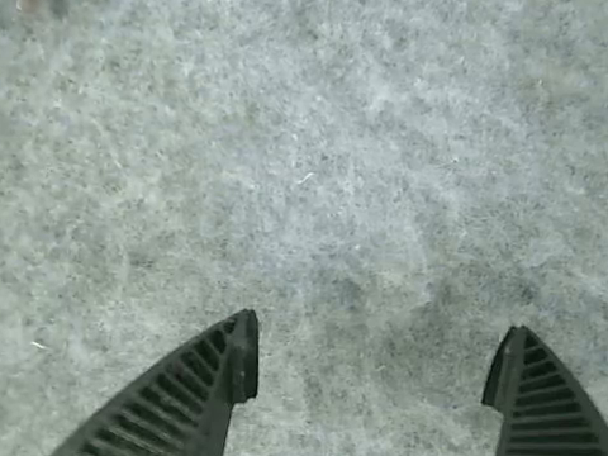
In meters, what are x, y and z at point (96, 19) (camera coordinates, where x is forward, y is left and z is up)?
(0.184, 0.066, 0.066)

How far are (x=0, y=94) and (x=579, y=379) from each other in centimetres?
19.7

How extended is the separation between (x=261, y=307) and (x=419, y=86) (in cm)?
8.6

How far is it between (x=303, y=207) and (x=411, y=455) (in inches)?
3.12

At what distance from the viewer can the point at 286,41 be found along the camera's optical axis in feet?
0.60

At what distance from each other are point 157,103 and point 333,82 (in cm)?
5.6

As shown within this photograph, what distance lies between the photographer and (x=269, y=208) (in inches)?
6.89

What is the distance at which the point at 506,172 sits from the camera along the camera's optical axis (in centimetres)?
17.9

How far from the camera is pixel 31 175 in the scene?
17.6 cm

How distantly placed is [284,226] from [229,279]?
0.075ft

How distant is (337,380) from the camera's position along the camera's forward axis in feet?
0.54

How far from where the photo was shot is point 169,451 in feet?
0.29

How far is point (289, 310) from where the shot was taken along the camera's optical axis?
0.17m

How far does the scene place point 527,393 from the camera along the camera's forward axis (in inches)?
4.16

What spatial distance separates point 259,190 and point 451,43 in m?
0.08

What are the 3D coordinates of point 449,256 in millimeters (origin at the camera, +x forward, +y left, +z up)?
(171, -44, -9)

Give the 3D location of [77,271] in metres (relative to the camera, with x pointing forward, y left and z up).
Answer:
(0.170, 0.067, -0.013)

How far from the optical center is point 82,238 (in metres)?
0.17
